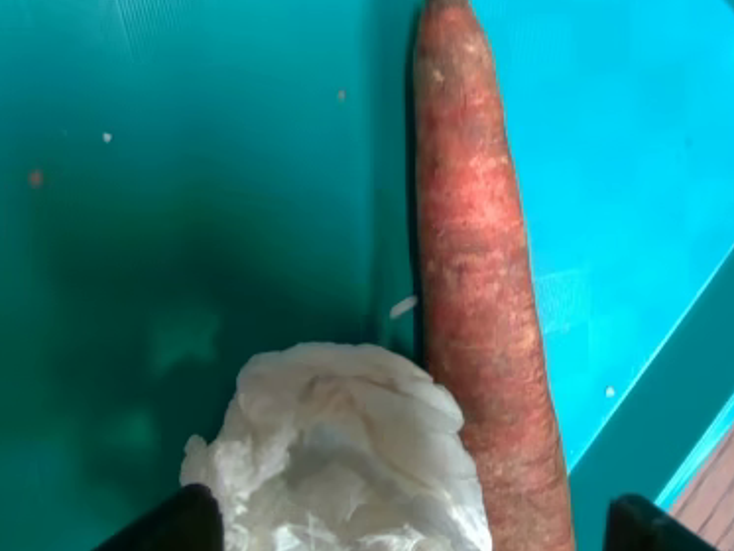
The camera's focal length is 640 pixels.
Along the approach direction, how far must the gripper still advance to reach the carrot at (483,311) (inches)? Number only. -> 1.0
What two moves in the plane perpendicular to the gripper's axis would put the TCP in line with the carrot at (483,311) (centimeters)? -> right: 1.2, up: 2.2
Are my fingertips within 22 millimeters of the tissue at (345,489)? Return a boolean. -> True
